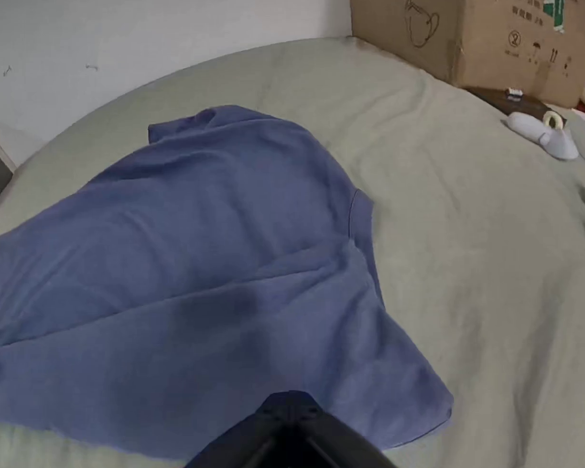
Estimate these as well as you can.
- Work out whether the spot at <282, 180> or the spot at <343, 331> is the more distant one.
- the spot at <282, 180>
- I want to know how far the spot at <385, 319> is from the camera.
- 16.5 cm
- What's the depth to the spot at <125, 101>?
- 70.2 cm
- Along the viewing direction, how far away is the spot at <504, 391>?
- 12.2 cm
